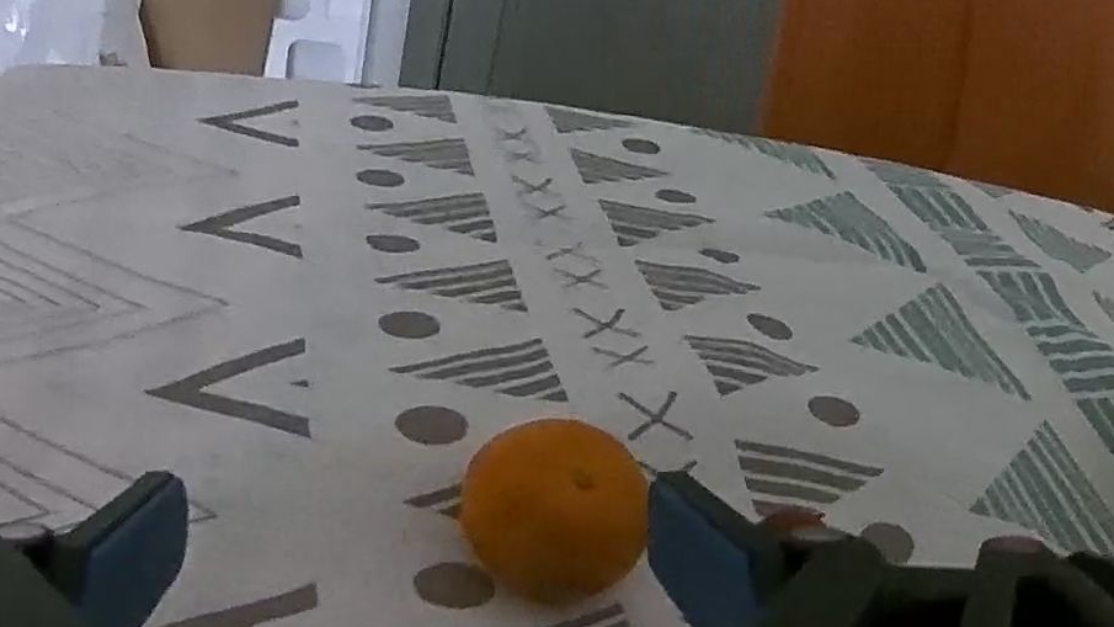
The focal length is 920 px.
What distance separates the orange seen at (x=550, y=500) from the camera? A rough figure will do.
19 centimeters
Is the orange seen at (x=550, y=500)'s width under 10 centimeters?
yes
